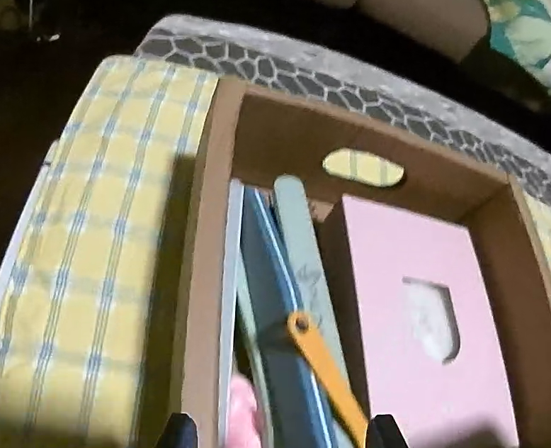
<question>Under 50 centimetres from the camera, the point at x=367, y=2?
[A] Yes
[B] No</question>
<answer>B</answer>
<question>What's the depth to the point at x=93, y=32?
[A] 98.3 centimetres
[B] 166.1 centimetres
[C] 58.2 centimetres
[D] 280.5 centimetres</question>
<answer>A</answer>
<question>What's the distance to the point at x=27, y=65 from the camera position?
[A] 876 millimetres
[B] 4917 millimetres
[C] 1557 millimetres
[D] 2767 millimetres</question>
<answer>A</answer>
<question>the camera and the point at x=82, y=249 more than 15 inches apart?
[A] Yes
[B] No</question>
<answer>B</answer>
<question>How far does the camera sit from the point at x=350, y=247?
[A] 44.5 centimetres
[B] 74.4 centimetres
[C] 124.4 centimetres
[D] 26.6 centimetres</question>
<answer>D</answer>
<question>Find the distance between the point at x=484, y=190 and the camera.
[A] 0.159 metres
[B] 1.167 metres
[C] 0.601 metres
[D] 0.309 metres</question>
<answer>D</answer>
